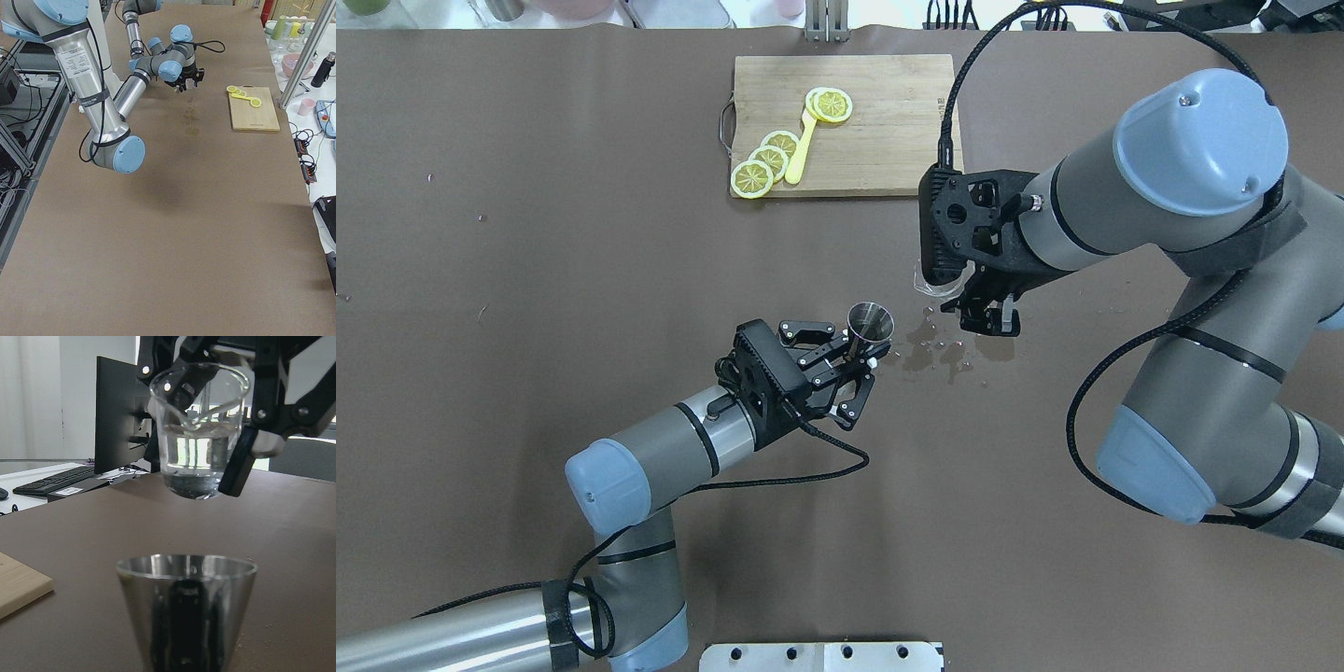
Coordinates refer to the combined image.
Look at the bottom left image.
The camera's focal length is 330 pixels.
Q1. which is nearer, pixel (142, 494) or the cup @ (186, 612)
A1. The cup @ (186, 612).

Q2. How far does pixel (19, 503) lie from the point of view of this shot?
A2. 103.6 centimeters.

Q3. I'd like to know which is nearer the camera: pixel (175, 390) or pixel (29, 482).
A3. Pixel (175, 390).

